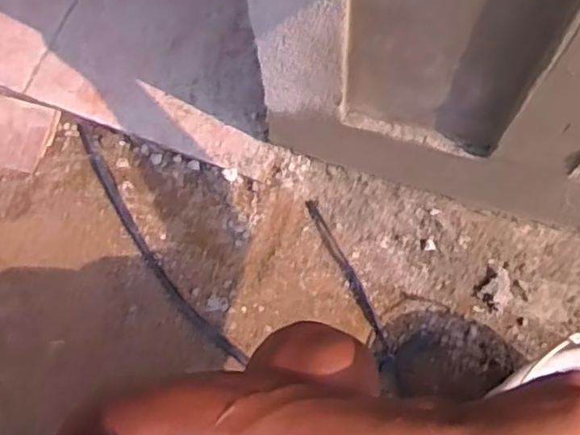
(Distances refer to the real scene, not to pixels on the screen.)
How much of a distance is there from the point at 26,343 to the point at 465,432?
60.6cm

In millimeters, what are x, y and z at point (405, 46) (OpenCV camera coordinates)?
(107, -159, 580)

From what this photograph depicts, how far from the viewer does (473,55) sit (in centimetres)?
57.3

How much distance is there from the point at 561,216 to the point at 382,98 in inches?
11.10

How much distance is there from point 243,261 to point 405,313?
0.22 metres

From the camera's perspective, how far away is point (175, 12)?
90.4 centimetres

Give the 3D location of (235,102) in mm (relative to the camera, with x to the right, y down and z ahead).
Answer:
(-75, -159, 871)

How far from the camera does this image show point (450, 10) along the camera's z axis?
0.52 m

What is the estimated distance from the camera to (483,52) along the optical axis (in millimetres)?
563

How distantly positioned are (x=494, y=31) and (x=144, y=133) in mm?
512

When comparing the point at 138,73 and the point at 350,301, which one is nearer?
the point at 350,301

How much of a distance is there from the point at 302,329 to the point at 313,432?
10.6 cm

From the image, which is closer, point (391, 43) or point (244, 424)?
point (244, 424)

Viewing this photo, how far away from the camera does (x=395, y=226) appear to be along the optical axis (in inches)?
32.60

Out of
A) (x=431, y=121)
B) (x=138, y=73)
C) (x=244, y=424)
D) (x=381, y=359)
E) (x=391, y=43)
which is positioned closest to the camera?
(x=244, y=424)

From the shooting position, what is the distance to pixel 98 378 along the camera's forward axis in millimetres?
761

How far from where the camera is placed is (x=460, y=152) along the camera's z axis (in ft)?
2.35

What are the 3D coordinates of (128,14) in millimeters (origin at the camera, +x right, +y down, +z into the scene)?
(-230, -289, 909)

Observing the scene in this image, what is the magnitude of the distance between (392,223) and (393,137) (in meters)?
0.14

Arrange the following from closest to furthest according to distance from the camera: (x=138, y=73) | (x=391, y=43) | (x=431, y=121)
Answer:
(x=391, y=43), (x=431, y=121), (x=138, y=73)

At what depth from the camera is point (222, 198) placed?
2.752ft

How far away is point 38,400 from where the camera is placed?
744mm

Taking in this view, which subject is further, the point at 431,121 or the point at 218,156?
the point at 218,156
